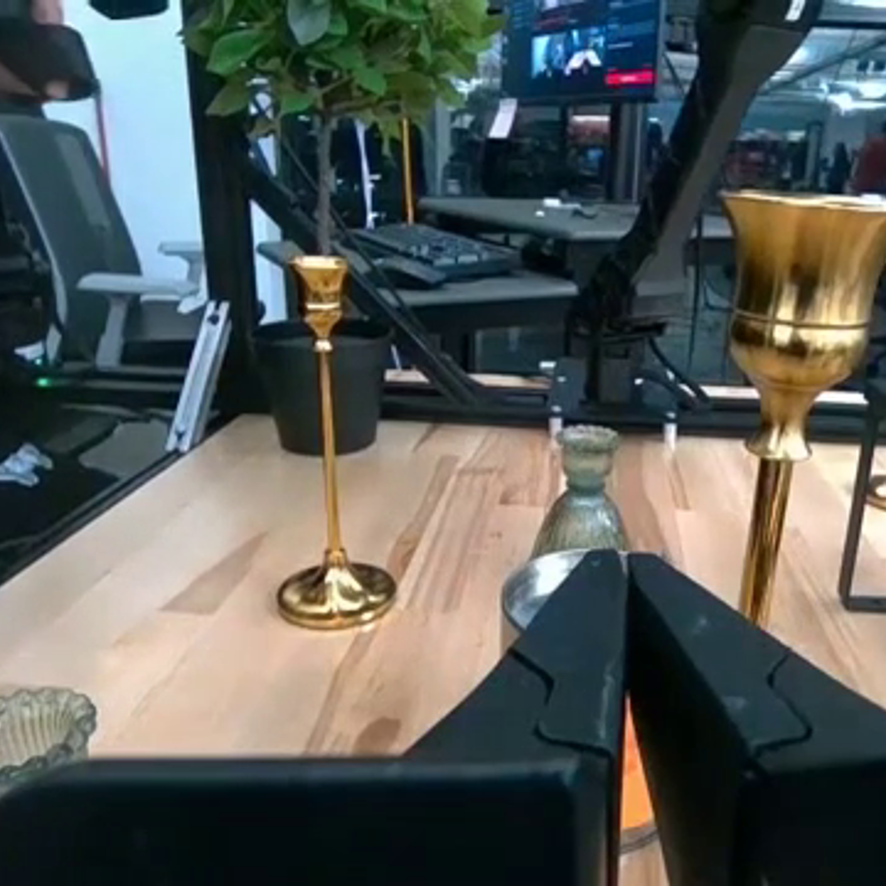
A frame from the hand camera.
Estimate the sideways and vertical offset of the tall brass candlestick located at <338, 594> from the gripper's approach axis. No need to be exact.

left: 14 centimetres, down: 18 centimetres

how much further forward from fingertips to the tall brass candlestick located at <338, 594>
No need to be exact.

about 30 centimetres

